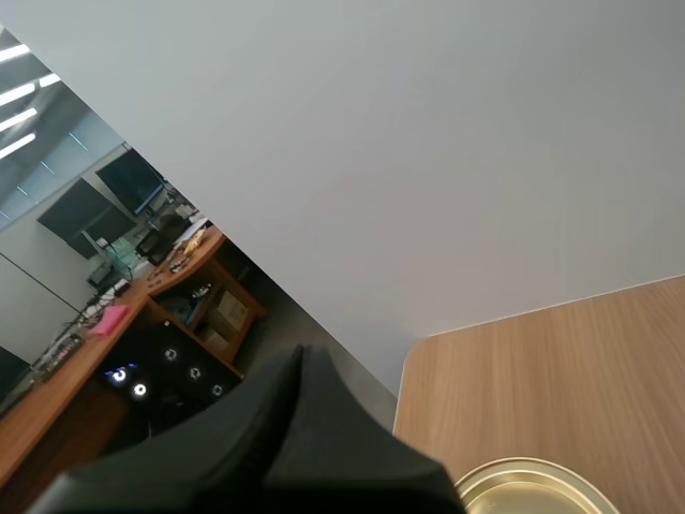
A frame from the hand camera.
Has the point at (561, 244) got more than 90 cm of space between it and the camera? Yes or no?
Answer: no
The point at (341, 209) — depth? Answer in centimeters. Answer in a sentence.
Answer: I'd estimate 56.8 cm.
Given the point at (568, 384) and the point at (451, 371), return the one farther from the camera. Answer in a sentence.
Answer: It's the point at (451, 371).
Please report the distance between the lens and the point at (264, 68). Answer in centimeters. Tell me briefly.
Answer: Around 45.2 cm.
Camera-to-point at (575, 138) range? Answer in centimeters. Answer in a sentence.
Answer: I'd estimate 42.1 cm.
